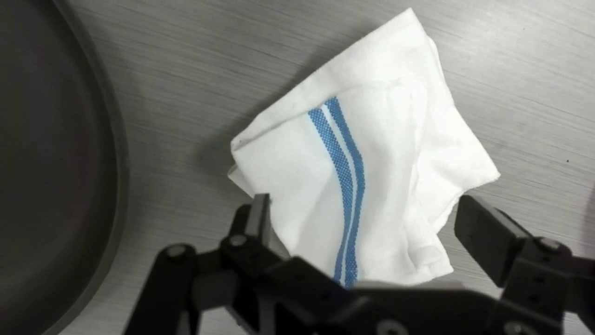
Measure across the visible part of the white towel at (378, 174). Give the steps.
Physical size: about 15.2 cm
Edges: (282, 242), (460, 117)
Size in the image = sqrt((460 - 282)^2 + (242 - 117)^2) = 218 px
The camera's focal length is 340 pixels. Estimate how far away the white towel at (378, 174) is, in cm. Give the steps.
Distance = focal length * physical size / size in the image = 340 * 15.2 / 218 = 23.7 cm
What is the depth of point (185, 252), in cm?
10.5
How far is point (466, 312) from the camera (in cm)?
8.8
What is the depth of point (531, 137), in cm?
28.0
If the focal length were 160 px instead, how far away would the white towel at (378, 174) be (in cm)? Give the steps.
Distance = focal length * physical size / size in the image = 160 * 15.2 / 218 = 11.2 cm
